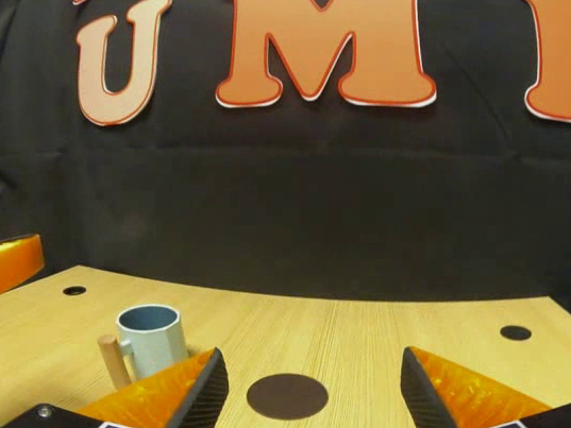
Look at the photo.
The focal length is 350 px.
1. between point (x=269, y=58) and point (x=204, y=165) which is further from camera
point (x=204, y=165)
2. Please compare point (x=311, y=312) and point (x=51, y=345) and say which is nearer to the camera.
point (x=51, y=345)
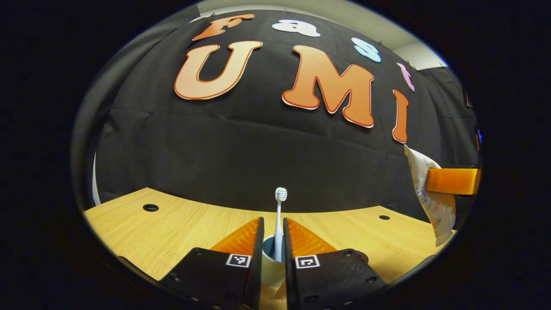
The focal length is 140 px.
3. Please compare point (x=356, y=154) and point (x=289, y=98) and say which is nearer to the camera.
point (x=289, y=98)
